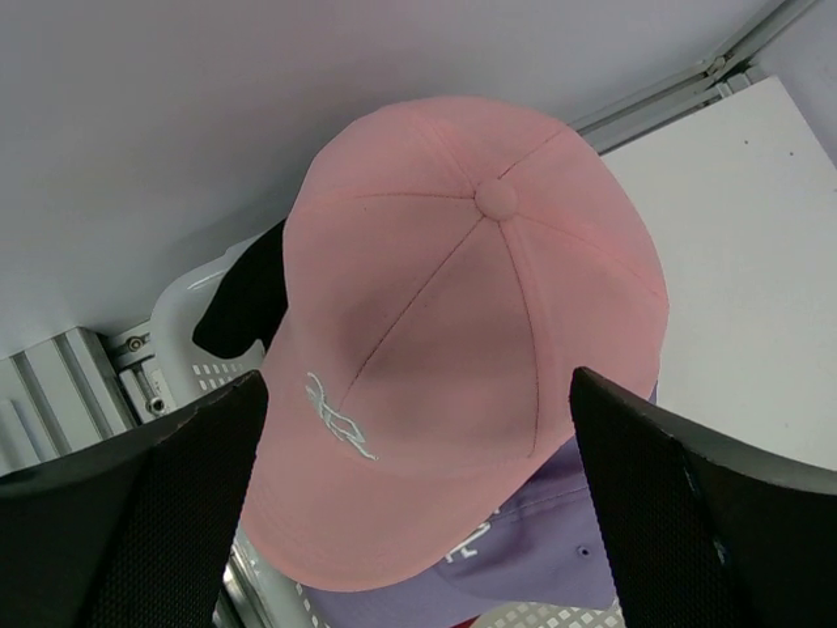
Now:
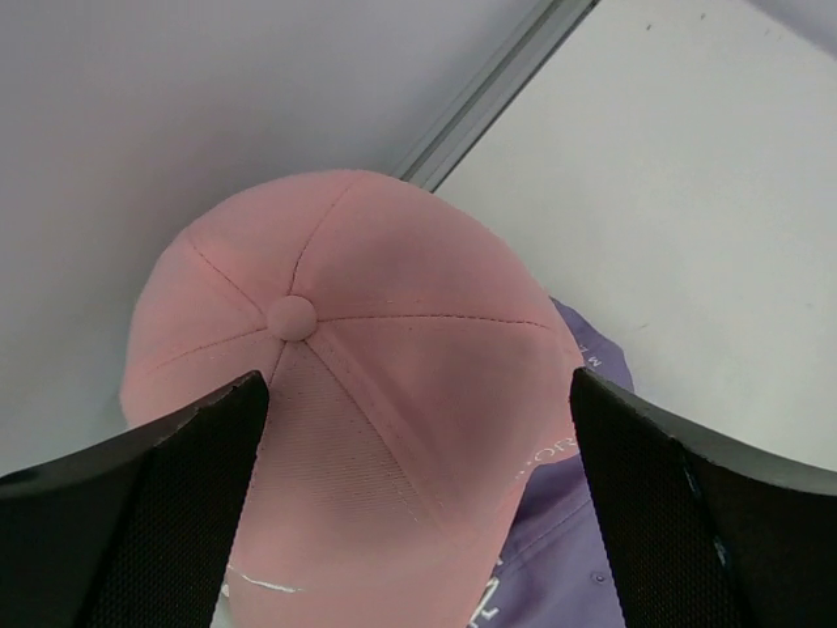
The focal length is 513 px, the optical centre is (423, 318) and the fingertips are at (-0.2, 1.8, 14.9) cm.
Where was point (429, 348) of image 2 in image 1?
[591, 273]
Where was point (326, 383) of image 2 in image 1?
[503, 261]
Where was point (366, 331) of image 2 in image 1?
[548, 238]
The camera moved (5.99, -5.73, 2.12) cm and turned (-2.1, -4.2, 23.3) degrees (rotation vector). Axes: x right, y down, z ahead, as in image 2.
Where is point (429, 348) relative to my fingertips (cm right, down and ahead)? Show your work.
Same point in image 1: (591, 273)
Lens distortion: small
Without the rotation = (591, 273) rotated by (2.1, 4.2, -23.3) degrees = (597, 180)
Disparity in x = 597 - 429 = 168 px
Pixels from centre = 597 - 423 = 174 px
Depth = (focal length · move right - pixels from centre · move ahead) / disparity = (513 · 5.99 - 174 · 2.12) / 168 = (3072.87 - 368.88) / 168 = 2703.99 / 168 = 16.1 cm
Right of the camera = (x - centre x) · depth / focal length = (429 - 423) · 16.1 / 513 = 0.2 cm
Down from the camera = (y - centre y) · depth / focal length = (348 - 318) · 16.1 / 513 = 0.9 cm
From the fingertips = (right, down, depth) - fingertips = (0.2, 0.9, 16.1) - (-0.2, 1.8, 14.9) = (0.4, -0.9, 1.2) cm
Would closing now pinch that exact spot? maybe
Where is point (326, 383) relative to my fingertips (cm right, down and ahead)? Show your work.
Same point in image 1: (503, 261)
Lens distortion: small
Without the rotation = (503, 261) rotated by (2.1, 4.2, -23.3) degrees = (508, 206)
Disparity in x = 508 - 326 = 182 px
Pixels from centre = 508 - 423 = 85 px
Depth = (focal length · move right - pixels from centre · move ahead) / disparity = (513 · 5.99 - 85 · 2.12) / 182 = (3072.87 - 180.2) / 182 = 2892.67 / 182 = 15.9 cm
Right of the camera = (x - centre x) · depth / focal length = (326 - 423) · 15.9 / 513 = -3.0 cm
Down from the camera = (y - centre y) · depth / focal length = (383 - 318) · 15.9 / 513 = 2.0 cm
From the fingertips = (right, down, depth) - fingertips = (-3.0, 2.0, 15.9) - (-0.2, 1.8, 14.9) = (-2.8, 0.2, 1.0) cm
Would closing now pinch that exact spot? maybe
